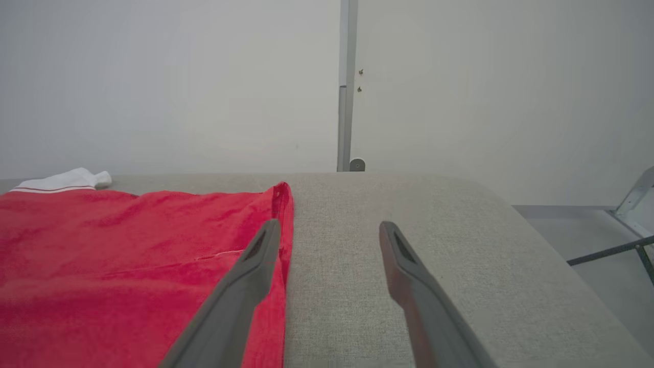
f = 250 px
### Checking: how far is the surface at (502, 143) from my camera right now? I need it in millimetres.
637 millimetres

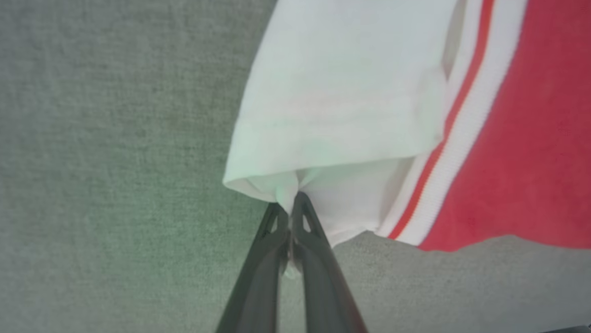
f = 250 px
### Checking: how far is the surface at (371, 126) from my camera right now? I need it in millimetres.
80 millimetres

